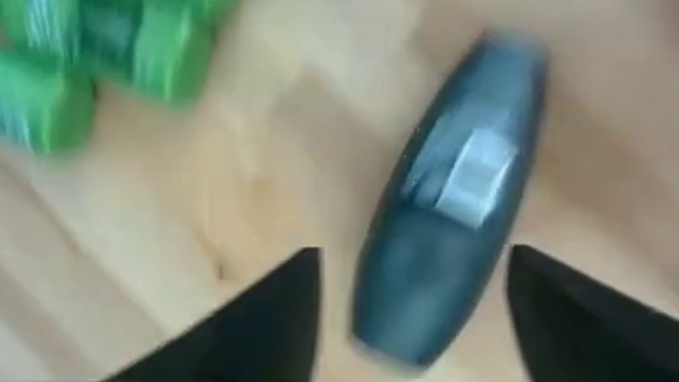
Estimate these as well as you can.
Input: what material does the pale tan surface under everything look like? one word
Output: wood
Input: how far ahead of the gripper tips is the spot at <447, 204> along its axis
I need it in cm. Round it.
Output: 5 cm
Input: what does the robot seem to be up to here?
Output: reaching to pick something up
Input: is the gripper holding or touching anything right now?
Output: it doesn't look like it's gripping anything, though its fingers are open near a dark object.
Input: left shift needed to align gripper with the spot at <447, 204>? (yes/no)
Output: No
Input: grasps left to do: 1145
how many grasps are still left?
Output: 1145 grasps
